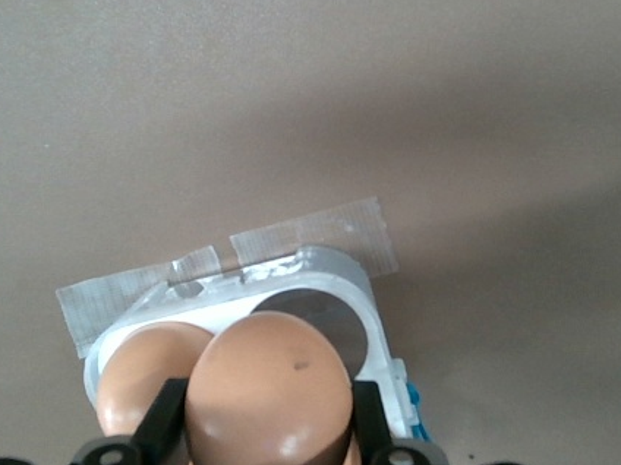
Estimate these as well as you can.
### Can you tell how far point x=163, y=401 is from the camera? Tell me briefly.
Estimated at 14.5 centimeters.

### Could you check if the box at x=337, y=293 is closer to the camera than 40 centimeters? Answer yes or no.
Yes

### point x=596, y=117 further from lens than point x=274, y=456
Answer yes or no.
Yes

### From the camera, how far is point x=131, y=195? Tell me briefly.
The depth is 20.9 centimeters.

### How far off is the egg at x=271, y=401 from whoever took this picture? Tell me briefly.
13.4 centimeters.

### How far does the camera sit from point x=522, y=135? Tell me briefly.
19.5 centimeters, roughly.

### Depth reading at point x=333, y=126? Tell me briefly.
The camera is 19.8 centimeters from point x=333, y=126.

